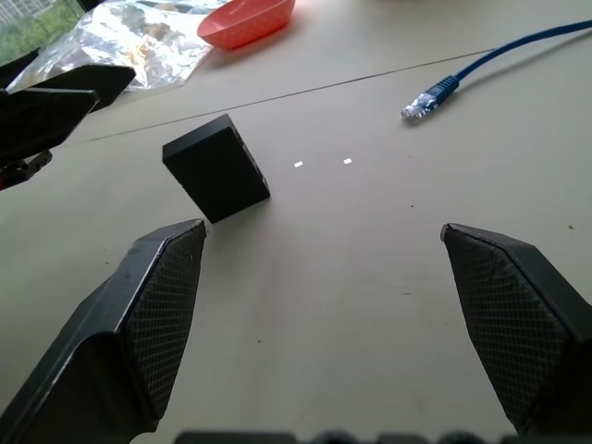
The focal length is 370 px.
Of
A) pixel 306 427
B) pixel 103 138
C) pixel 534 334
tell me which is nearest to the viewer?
pixel 534 334

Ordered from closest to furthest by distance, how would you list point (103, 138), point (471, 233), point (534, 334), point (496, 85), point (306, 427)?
1. point (534, 334)
2. point (471, 233)
3. point (306, 427)
4. point (496, 85)
5. point (103, 138)

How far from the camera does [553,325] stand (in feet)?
0.194

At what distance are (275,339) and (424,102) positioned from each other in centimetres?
16.6

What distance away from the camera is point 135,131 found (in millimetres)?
412

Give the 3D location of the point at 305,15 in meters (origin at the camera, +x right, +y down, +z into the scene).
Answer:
(0.017, -0.258, 0.456)

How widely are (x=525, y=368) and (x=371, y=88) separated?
0.238 metres

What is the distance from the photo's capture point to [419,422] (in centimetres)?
10.0

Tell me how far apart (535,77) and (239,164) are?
0.577ft

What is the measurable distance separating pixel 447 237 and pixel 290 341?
81mm

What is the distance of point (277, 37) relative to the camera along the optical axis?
43.8 centimetres

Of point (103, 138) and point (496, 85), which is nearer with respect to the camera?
point (496, 85)

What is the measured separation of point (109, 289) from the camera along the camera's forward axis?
6.4 cm

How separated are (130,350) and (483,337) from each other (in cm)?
7.2

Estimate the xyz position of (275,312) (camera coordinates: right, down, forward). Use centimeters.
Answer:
(-0.8, 4.2, 16.8)

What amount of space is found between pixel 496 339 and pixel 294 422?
8.2cm

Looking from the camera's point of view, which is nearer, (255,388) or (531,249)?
(531,249)

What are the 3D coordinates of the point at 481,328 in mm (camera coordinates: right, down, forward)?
(43, 24, 82)

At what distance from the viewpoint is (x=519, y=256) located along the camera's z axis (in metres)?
0.071

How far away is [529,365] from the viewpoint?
0.212 feet

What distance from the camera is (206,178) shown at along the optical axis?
21.5cm

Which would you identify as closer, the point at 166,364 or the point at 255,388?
the point at 166,364

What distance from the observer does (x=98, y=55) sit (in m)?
0.532
